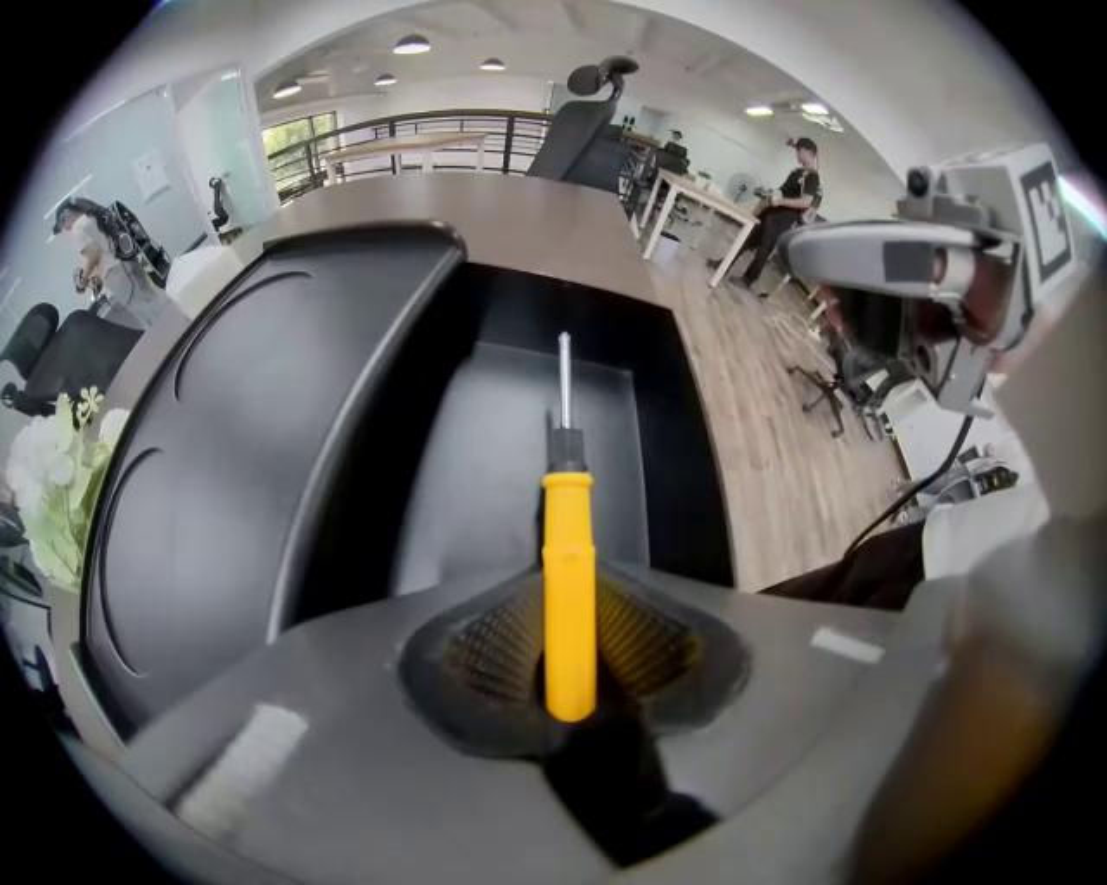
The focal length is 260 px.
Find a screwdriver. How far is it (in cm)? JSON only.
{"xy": [566, 581], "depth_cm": 10.2}
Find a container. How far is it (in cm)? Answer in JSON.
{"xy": [459, 477], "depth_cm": 12.2}
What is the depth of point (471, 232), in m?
0.25
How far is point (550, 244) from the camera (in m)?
0.26
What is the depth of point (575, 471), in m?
0.11
